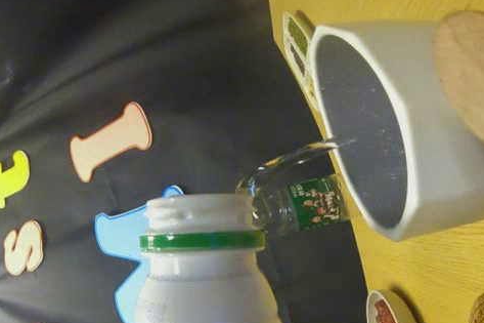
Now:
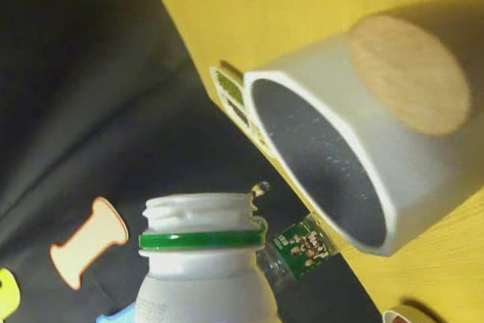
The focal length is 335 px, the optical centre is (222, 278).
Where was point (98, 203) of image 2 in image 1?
[131, 107]
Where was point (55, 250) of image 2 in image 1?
[76, 142]
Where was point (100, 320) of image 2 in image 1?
[100, 218]
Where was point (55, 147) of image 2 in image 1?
[108, 43]
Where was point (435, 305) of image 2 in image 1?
[420, 303]
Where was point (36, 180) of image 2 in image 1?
[77, 72]
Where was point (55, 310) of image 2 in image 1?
[59, 198]
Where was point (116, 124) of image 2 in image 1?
[178, 34]
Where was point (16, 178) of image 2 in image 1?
[58, 66]
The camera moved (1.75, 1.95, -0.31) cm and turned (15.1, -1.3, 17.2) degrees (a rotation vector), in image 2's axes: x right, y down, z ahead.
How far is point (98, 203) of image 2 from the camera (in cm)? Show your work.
Same point in image 1: (131, 107)
Lens distortion: too large to triangulate
Depth by eye ≈ 91.4 cm
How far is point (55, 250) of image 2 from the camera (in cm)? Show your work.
Same point in image 1: (76, 142)
Lens distortion: too large to triangulate
Depth by eye ≈ 95.5 cm
